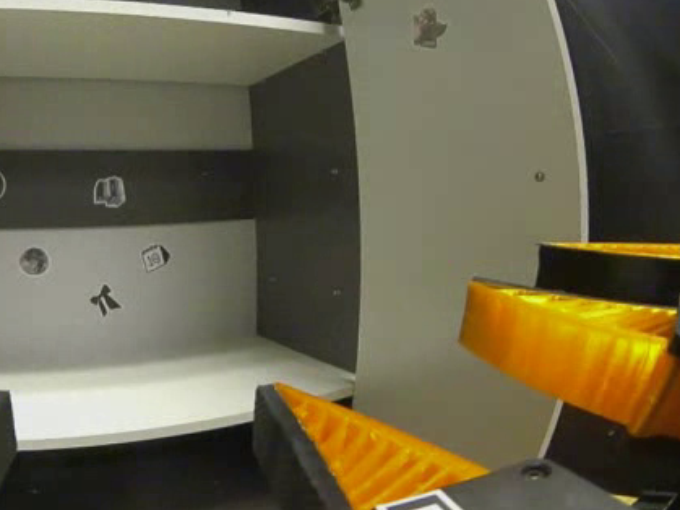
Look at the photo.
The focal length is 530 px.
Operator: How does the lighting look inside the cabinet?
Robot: The lighting is somewhat dim and uneven, with the lower shelf looking brighter than the back panel.
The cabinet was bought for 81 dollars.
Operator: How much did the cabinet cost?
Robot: The cabinet cost 81 dollars.
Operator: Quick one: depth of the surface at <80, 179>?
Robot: Depth: 62.1cm.
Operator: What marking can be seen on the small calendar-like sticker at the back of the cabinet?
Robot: It appears to have the number 18 on it.
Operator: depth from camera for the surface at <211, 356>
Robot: It's roughly 69.8cm from the lens.
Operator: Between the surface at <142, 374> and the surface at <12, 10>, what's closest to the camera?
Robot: The surface at <12, 10> is closer to the camera.
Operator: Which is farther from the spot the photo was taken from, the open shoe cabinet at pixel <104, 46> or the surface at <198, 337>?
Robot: Probably the surface at <198, 337>.
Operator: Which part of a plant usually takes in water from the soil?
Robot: The roots usually take in water from the soil.
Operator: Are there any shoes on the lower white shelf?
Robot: No, the lower white shelf is empty.
